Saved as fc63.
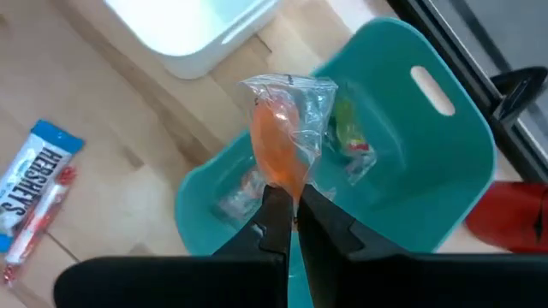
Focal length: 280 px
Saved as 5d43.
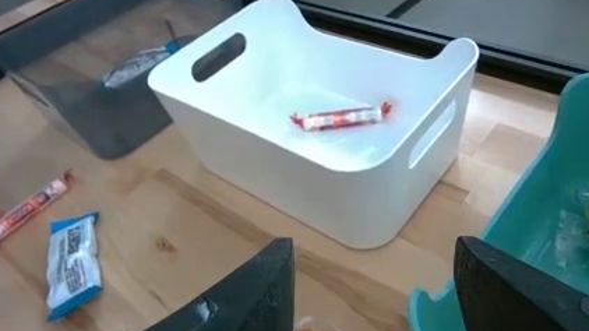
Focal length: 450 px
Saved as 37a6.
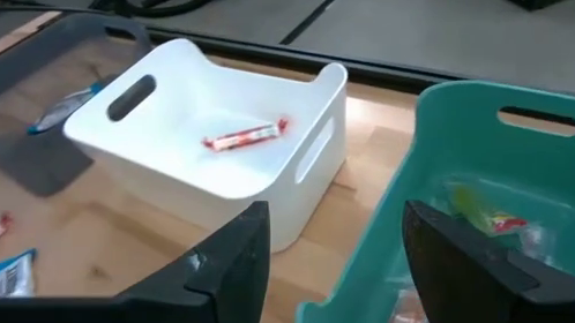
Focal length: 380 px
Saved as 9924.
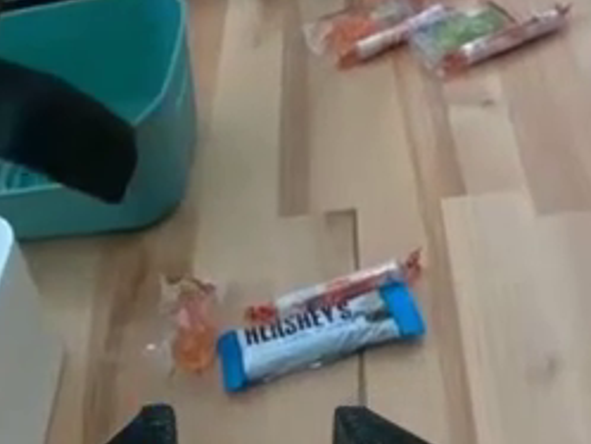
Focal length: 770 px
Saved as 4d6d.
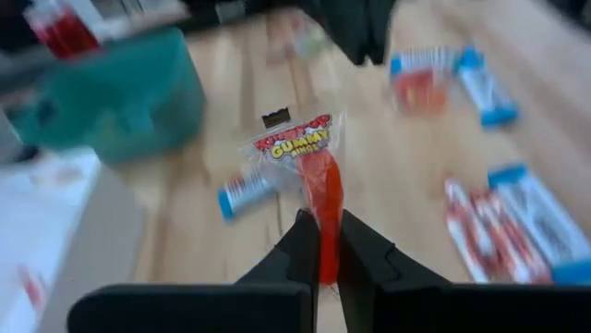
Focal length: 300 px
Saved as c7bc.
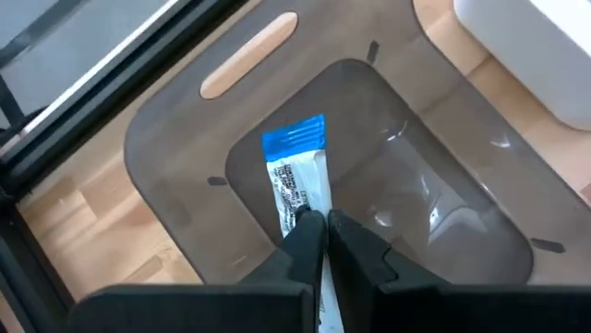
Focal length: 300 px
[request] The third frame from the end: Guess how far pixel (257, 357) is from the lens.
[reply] approx. 35.0 cm
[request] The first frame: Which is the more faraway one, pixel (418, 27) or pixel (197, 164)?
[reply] pixel (418, 27)
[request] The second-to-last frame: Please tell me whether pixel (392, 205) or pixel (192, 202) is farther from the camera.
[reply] pixel (192, 202)
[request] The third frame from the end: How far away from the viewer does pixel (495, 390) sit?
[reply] approx. 33.3 cm
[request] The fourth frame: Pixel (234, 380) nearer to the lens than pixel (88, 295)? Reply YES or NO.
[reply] YES
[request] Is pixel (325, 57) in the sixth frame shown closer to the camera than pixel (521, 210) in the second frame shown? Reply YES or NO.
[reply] YES
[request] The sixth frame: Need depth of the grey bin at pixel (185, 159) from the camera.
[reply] approx. 20.1 cm
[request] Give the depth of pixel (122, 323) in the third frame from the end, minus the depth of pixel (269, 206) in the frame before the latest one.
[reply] 9.7 cm
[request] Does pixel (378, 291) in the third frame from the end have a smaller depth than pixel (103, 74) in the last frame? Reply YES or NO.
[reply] NO
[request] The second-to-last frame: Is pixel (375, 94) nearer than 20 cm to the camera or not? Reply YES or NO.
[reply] NO
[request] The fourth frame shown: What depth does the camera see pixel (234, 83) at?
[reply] approx. 52.9 cm
